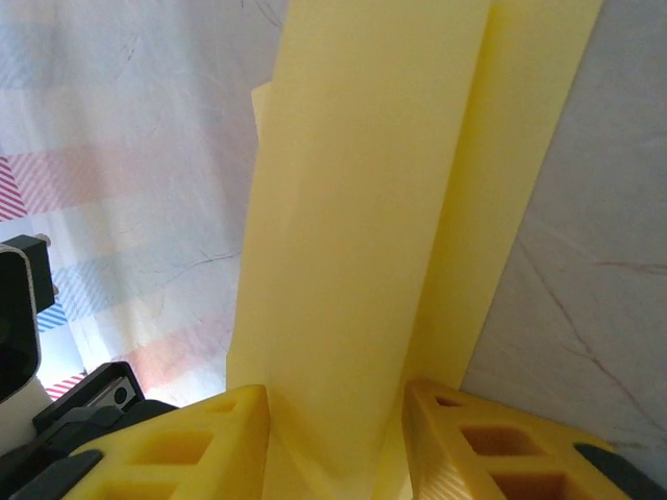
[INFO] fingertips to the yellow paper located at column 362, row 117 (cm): 6
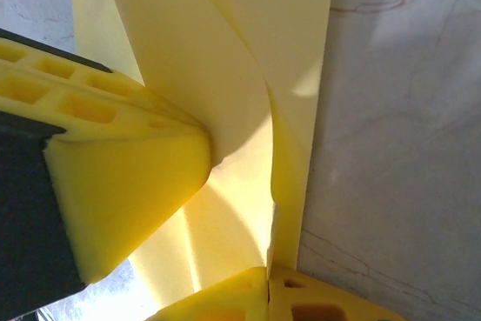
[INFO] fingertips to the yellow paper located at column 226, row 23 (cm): 7
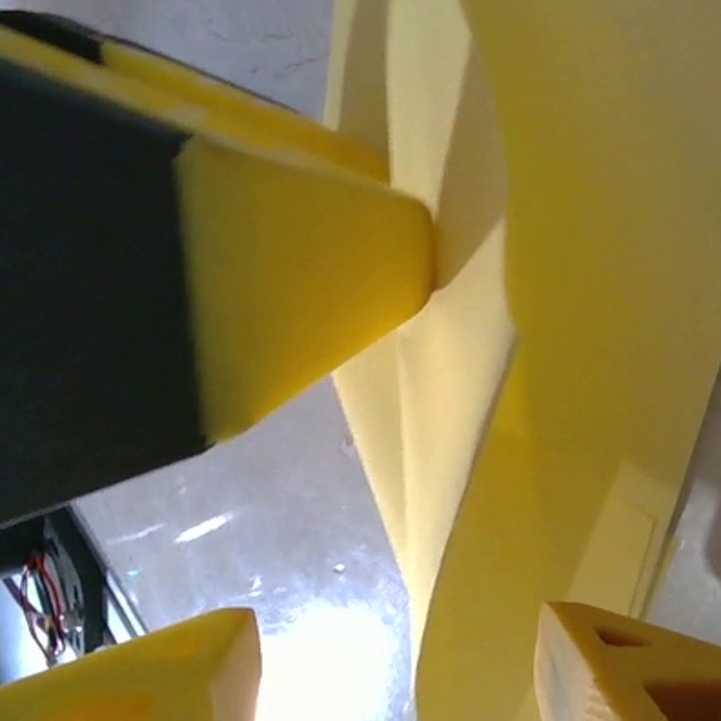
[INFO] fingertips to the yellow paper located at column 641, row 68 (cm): 8
